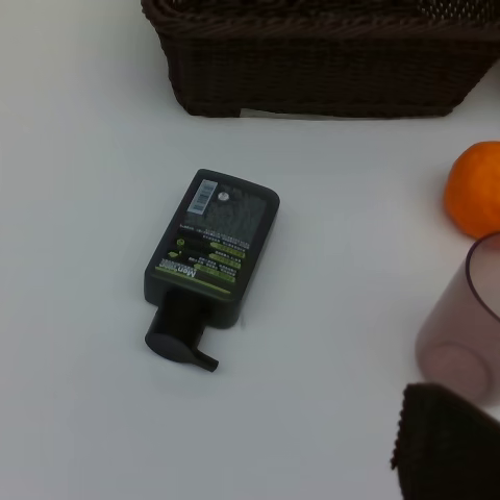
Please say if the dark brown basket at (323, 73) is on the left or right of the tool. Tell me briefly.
Right, judging by the image.

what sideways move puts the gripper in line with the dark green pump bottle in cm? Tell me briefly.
Roughly 2.5 cm right for the dark green pump bottle.

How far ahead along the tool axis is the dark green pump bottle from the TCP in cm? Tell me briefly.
28.1 cm along the approach axis.

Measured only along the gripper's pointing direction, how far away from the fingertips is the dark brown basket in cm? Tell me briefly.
Estimated 40.3 cm.

